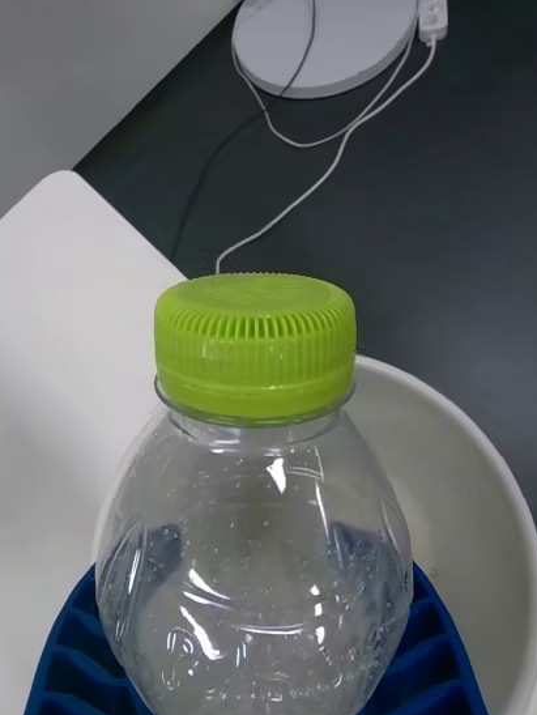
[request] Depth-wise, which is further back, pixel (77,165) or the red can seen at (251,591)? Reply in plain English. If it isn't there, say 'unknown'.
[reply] unknown
[request] Point to the gray bin. If it isn't there, say 'unknown'.
[reply] (503,583)
